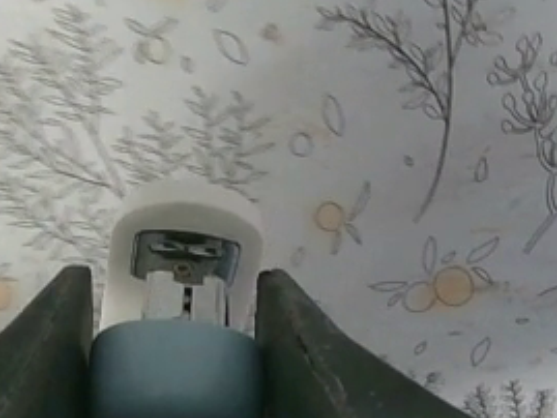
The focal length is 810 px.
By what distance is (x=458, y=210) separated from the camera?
0.227m

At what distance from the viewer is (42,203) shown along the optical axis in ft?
0.706

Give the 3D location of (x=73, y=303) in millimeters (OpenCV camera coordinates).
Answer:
(-32, 15, 123)

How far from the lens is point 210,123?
0.689 ft

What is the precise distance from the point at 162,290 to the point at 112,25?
0.275 ft

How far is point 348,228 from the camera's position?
22.6 cm

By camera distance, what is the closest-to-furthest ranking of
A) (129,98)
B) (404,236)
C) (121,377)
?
(121,377) < (129,98) < (404,236)

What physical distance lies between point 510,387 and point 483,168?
0.072 meters

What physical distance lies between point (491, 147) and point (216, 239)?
97 millimetres

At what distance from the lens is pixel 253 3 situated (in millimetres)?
199

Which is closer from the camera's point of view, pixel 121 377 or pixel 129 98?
pixel 121 377

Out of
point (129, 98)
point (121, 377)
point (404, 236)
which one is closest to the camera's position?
point (121, 377)

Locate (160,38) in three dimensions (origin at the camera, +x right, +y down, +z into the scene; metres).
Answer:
(-0.030, -0.043, 0.200)

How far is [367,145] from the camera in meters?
0.217

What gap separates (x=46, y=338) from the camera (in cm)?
10.5

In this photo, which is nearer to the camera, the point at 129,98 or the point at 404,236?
the point at 129,98

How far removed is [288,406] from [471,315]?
0.474 feet

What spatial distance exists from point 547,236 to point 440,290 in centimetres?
3.2

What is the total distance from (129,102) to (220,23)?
0.031m

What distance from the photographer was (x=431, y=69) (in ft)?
0.688

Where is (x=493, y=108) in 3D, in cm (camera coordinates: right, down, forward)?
(5.5, -2.6, 21.6)

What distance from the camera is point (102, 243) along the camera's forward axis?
8.72 inches
